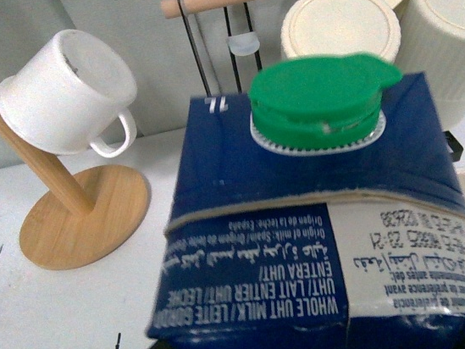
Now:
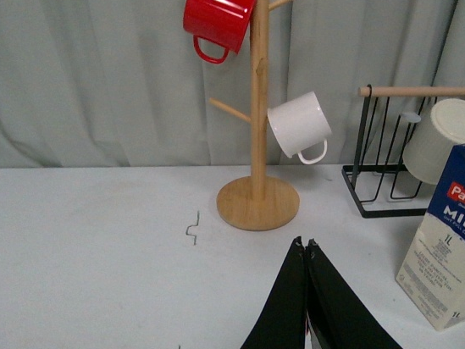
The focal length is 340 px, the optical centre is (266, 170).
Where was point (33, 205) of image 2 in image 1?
out of view
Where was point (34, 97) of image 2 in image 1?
out of view
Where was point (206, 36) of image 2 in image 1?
out of view
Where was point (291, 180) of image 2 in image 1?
[152, 160]
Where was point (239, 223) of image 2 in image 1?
[41, 263]
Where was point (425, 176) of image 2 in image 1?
hidden
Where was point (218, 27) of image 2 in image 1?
out of view
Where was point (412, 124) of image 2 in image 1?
hidden
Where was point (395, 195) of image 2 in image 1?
hidden
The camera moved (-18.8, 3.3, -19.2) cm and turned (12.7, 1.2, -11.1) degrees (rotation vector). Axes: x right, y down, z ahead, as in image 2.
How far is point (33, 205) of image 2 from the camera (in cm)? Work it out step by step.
Same point in image 1: out of view, so can't triangulate
Estimated depth ≈ 51.4 cm
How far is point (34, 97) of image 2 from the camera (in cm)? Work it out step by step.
Same point in image 1: out of view, so can't triangulate
Estimated depth ≈ 50.3 cm
